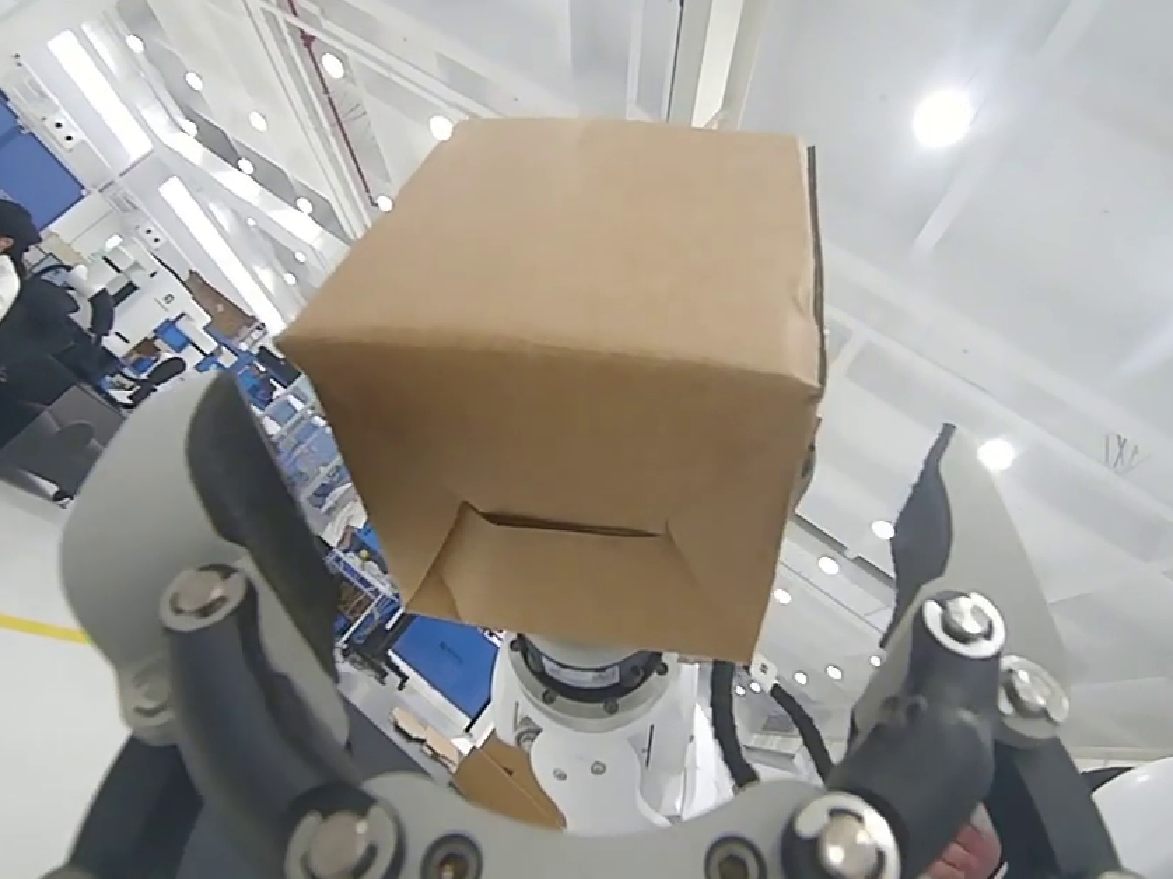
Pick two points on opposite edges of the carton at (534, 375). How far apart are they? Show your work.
Real size: about 7.6 cm
Edge pixels: (285, 350), (821, 404)
Size in the image = sqrt((821 - 285)^2 + (404 - 350)^2) = 539 px
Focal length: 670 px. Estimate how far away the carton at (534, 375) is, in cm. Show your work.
Depth = focal length * real size / size in the image = 670 * 7.6 / 539 = 9.4 cm
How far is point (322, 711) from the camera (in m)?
0.074
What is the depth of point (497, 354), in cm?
9.1
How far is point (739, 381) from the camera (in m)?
0.087
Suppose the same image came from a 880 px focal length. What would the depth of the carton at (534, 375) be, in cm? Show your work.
Depth = focal length * real size / size in the image = 880 * 7.6 / 539 = 12.4 cm
